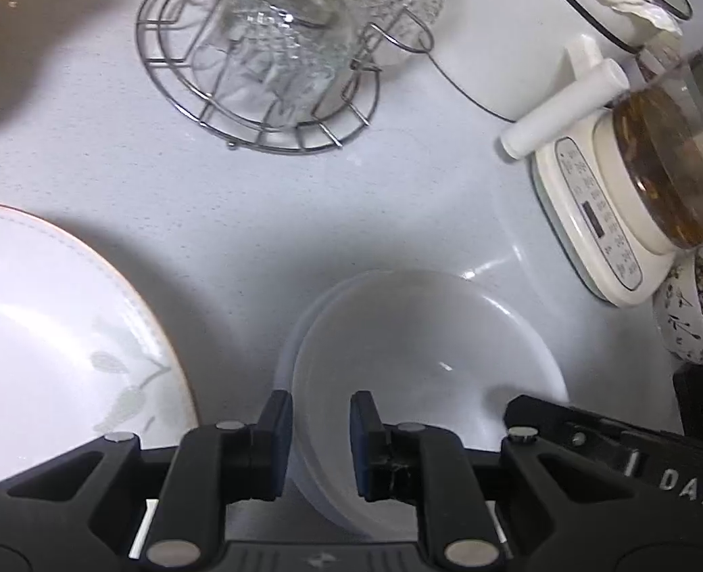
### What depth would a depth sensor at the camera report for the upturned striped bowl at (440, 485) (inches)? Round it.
Upturned striped bowl not visible.

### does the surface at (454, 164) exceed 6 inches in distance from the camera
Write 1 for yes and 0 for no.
1

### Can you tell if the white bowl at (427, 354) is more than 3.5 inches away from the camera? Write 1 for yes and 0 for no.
1

